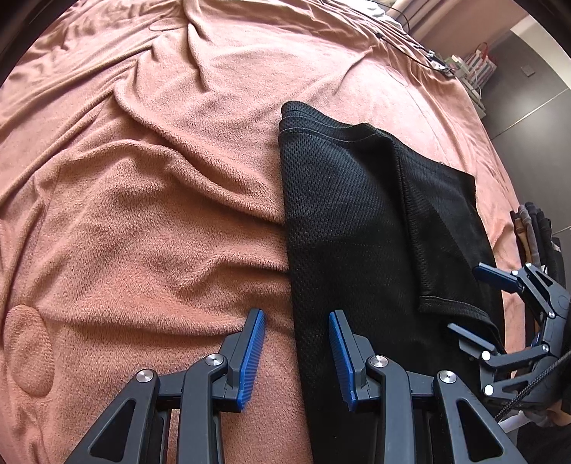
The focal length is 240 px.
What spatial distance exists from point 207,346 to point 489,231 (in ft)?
1.112

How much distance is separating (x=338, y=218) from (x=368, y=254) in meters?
0.027

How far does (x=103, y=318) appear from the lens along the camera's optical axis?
0.073 metres

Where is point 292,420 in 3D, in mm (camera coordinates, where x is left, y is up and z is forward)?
(-3, -91, 88)

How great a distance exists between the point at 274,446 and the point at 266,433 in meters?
0.010

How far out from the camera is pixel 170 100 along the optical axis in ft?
0.431

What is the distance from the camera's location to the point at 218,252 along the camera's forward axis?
0.106 meters

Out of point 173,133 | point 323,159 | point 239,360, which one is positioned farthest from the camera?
point 323,159

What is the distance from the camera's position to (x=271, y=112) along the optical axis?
15.8 centimetres

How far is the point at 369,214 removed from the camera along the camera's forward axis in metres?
0.131

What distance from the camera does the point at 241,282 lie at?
106 millimetres

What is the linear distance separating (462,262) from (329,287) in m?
0.123

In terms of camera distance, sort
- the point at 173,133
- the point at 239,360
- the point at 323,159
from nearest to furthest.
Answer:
the point at 239,360
the point at 173,133
the point at 323,159

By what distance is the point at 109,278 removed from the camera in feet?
0.265

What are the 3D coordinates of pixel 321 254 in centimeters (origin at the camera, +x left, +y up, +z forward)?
(-1.8, -1.1, 11.5)

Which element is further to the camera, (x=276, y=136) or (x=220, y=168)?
(x=276, y=136)

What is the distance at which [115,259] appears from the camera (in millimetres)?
85

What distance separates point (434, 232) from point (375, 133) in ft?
0.273

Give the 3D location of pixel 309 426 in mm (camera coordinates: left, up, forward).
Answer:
(-11, -95, 86)

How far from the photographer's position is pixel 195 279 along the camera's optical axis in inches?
3.90

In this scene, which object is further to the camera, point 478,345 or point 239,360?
point 478,345

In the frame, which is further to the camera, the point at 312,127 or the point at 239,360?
the point at 312,127

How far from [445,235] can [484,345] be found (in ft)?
0.315
